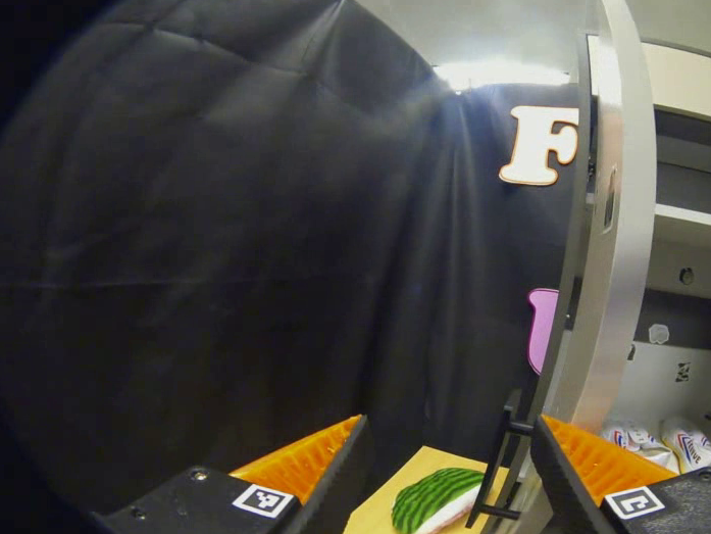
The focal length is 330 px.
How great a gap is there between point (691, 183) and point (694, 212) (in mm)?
274

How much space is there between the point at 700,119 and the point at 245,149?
0.736 meters

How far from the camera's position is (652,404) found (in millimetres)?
384

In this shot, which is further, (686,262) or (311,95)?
(311,95)

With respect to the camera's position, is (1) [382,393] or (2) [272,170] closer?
(2) [272,170]

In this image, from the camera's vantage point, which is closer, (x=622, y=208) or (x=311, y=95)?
(x=622, y=208)

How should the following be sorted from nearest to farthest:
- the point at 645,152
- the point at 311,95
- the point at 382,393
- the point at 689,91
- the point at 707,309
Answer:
the point at 645,152
the point at 689,91
the point at 707,309
the point at 311,95
the point at 382,393

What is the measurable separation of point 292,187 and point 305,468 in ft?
2.049

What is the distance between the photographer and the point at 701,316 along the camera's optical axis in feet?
1.108

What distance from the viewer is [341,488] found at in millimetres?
94

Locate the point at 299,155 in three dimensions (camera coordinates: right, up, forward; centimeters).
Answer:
(-13.1, 26.0, 64.9)

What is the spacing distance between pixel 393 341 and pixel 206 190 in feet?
2.281

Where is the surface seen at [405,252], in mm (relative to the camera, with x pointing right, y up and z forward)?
(149, 49, 972)

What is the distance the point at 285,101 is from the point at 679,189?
814 millimetres

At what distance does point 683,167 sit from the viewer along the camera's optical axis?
13.89 inches

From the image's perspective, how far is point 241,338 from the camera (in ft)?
2.002

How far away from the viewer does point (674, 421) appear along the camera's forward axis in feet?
1.044

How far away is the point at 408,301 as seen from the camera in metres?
0.955

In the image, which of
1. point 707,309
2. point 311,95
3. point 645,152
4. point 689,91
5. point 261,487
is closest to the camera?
point 261,487

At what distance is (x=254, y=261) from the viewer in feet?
2.031

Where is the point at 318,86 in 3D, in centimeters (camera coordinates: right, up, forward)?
(-11.5, 45.2, 63.3)

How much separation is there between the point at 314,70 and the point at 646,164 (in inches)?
27.96

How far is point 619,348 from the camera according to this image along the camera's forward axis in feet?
0.398
